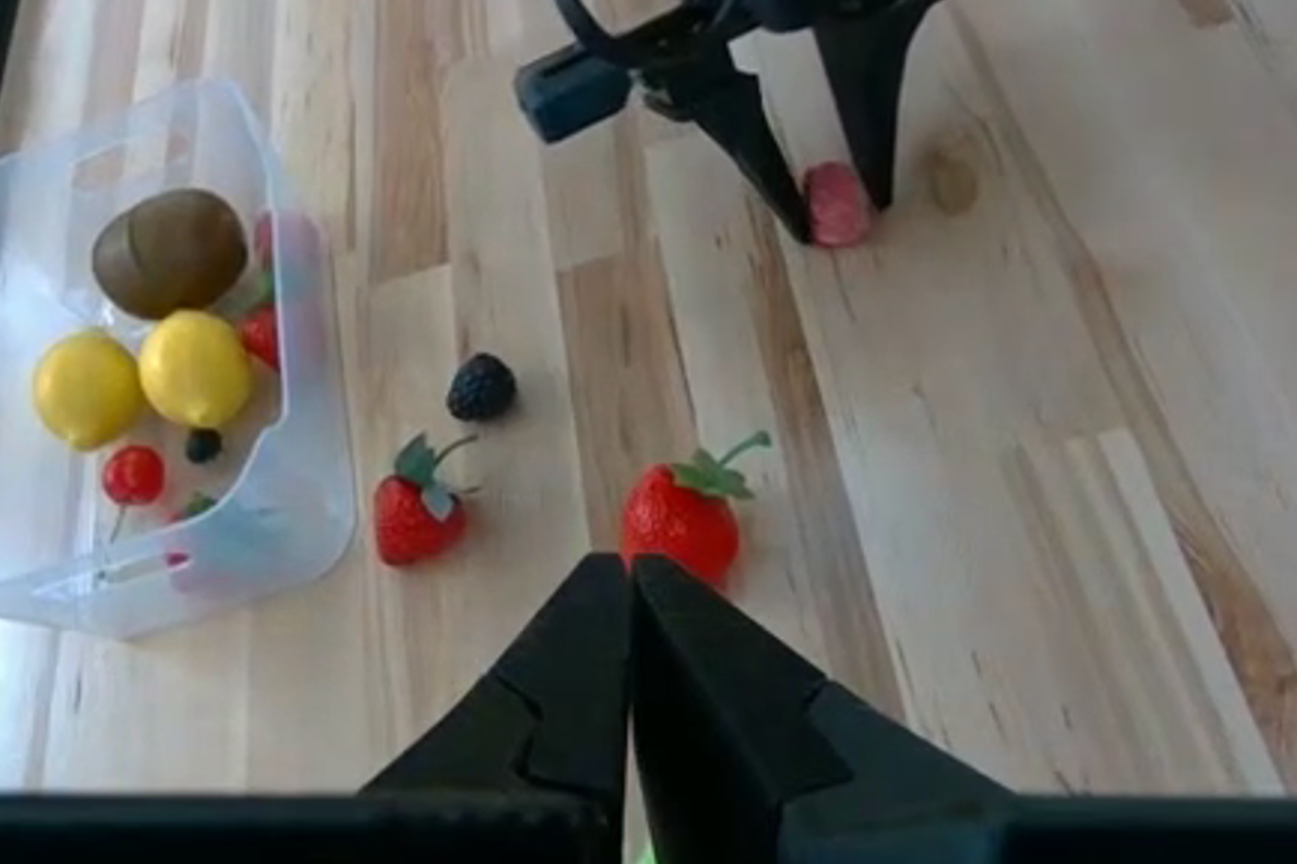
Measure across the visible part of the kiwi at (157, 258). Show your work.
True span ~ 6.3 cm
Edges: (98, 279), (242, 230)
Span in the image = sqrt((242 - 98)**2 + (279 - 230)**2) = 152 px
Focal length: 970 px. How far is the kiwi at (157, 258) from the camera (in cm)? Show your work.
Depth = focal length * true span / span in the image = 970 * 6.3 / 152 = 40.2 cm
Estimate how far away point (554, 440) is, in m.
0.36
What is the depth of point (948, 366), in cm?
32.4
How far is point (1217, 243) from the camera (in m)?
0.31
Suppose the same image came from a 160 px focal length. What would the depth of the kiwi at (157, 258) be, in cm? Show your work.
Depth = focal length * true span / span in the image = 160 * 6.3 / 152 = 6.6 cm
